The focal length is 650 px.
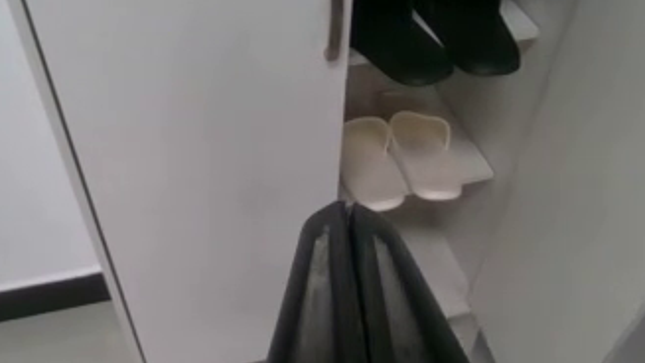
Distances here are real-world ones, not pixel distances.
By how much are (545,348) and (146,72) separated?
69.4cm

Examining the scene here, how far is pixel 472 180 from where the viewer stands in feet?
3.248

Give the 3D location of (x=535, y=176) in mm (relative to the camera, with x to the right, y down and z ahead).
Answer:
(284, -6, 891)

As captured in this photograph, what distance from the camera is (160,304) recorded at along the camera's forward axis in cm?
84.1

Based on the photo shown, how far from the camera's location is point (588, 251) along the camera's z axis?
81.5 cm

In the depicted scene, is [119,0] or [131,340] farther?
[131,340]

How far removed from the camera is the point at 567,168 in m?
0.831

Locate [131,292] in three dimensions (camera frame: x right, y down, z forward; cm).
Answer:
(-24.4, 14.1, 80.2)

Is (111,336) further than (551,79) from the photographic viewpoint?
Yes

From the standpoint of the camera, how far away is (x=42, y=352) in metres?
1.187

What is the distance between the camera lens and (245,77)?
2.087 feet

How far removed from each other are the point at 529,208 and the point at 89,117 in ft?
1.999

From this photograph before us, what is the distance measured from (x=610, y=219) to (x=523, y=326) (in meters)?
0.290

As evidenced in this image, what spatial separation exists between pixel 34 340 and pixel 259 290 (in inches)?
23.22

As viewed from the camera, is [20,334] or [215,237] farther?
[20,334]

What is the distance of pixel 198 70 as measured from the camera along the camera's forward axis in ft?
2.011

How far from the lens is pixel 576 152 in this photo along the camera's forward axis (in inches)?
31.67
